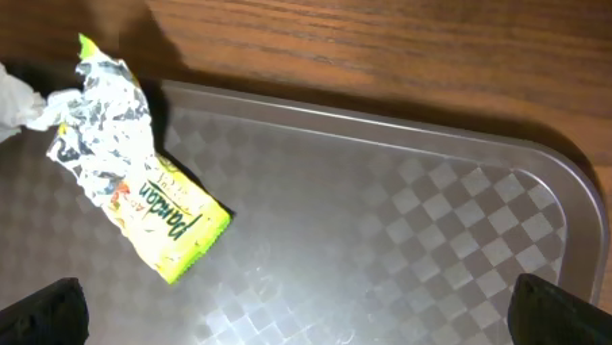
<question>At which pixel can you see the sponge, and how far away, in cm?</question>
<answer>not in the image</answer>
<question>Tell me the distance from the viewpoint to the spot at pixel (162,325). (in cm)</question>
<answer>28.1 centimeters</answer>
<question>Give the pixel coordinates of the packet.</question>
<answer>(164,206)</answer>
